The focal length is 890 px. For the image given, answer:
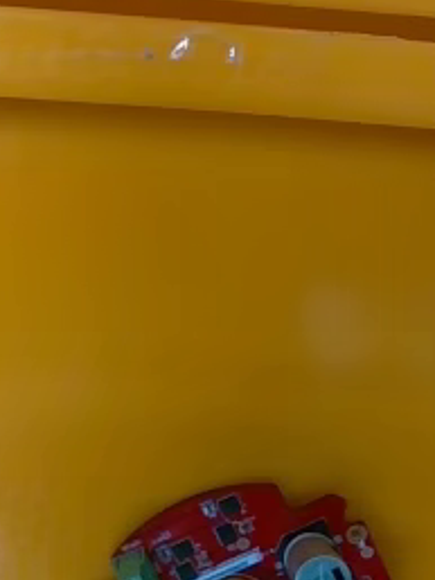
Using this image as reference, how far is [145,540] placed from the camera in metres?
0.259

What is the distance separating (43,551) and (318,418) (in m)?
0.089

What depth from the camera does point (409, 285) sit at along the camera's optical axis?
0.820 ft

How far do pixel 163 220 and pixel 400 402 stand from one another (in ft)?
0.292

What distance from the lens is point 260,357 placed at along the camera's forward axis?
248mm

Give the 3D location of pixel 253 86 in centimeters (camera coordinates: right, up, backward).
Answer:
(0.6, 3.6, -15.9)

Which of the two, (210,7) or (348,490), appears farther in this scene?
(348,490)

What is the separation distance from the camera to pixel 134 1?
15.1 cm

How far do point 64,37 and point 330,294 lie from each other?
0.395ft

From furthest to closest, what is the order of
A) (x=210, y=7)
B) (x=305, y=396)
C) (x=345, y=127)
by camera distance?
(x=305, y=396) → (x=345, y=127) → (x=210, y=7)

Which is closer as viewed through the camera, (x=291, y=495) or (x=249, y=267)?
(x=249, y=267)

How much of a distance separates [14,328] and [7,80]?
0.095 m

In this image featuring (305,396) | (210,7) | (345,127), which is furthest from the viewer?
(305,396)

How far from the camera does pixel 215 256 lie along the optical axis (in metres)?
0.236

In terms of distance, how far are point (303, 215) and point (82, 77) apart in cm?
9.7

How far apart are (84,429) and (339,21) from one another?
0.440 ft

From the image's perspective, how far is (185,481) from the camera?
0.843 feet

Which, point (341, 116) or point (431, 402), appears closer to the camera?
point (341, 116)

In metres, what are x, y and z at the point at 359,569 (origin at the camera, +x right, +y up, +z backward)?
(0.041, -0.083, -0.269)

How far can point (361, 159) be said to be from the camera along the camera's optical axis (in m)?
0.235

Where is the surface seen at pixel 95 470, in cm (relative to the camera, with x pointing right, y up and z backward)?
(-3.5, -5.2, -25.0)

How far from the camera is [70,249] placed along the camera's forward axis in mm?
227

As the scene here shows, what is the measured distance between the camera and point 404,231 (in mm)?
244
